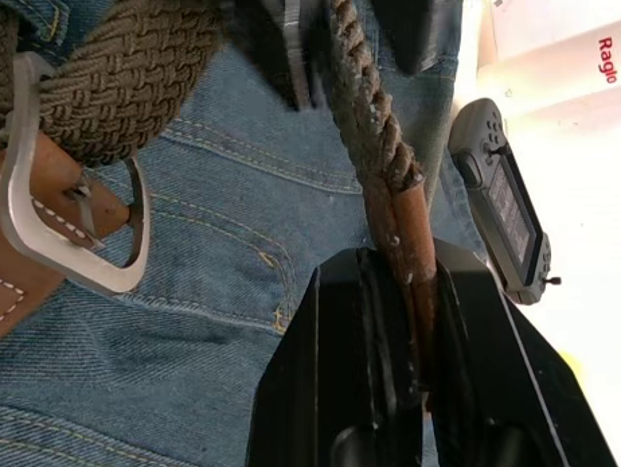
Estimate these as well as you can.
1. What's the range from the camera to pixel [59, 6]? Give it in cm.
roughly 16.5 centimetres
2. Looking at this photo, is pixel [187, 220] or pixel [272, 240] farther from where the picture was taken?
pixel [272, 240]
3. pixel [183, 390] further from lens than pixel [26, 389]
yes
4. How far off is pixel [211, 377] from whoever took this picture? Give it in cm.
roughly 20.4 centimetres
